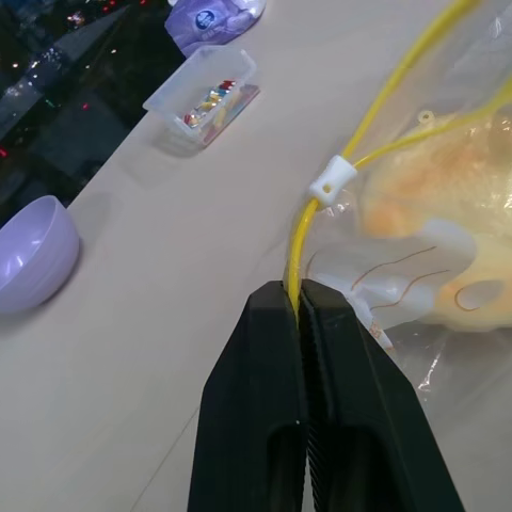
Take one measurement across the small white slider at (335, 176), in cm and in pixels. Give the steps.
Physical size ~ 1.2 cm
Edges: (318, 197), (348, 162)
Size in pixels = sqrt((348 - 318)**2 + (197 - 162)**2) = 46 px
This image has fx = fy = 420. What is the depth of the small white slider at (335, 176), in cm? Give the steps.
Distance from the camera = focal length * physical size / size in pixels = 420 * 1.2 / 46 = 11.0 cm
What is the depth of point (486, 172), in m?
0.15
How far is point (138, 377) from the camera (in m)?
0.28
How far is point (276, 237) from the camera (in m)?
0.28
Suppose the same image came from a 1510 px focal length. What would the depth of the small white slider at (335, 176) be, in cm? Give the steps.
Distance from the camera = focal length * physical size / size in pixels = 1510 * 1.2 / 46 = 39.4 cm
